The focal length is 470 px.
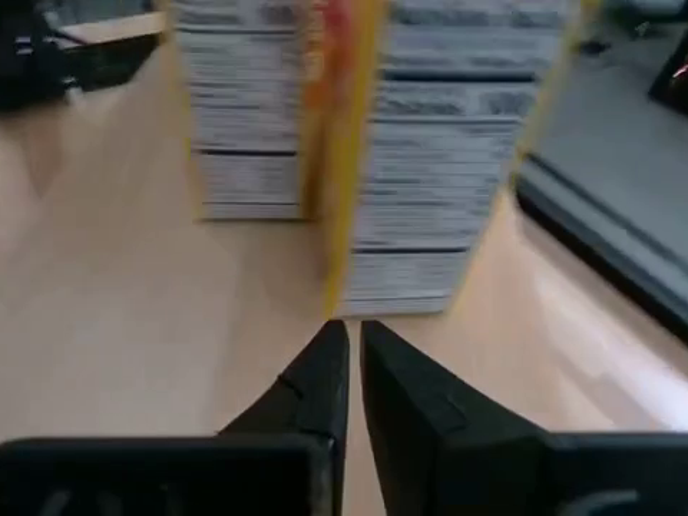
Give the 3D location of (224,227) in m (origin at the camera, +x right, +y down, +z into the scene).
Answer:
(-0.047, -0.012, 0.180)

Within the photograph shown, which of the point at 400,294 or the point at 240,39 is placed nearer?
the point at 240,39

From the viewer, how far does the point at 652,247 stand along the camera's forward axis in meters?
1.686

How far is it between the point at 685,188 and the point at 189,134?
2295 millimetres

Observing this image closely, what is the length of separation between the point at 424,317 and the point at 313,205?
2.31 inches

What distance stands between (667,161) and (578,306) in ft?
6.987

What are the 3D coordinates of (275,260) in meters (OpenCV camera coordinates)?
(-0.025, 0.001, 0.171)

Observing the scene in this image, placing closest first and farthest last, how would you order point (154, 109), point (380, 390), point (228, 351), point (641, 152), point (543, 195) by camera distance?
point (380, 390) < point (228, 351) < point (154, 109) < point (543, 195) < point (641, 152)

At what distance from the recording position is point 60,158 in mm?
422

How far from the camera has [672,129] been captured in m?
2.238

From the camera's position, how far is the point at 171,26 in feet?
0.405

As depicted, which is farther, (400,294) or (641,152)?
(641,152)

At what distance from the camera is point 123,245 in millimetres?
169

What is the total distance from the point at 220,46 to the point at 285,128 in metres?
0.032

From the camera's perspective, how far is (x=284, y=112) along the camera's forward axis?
14.6 centimetres

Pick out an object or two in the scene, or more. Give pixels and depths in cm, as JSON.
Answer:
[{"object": "light board", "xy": [62, 287], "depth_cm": 15.4}]

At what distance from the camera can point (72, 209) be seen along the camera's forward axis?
0.179 metres

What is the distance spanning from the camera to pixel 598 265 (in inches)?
15.22
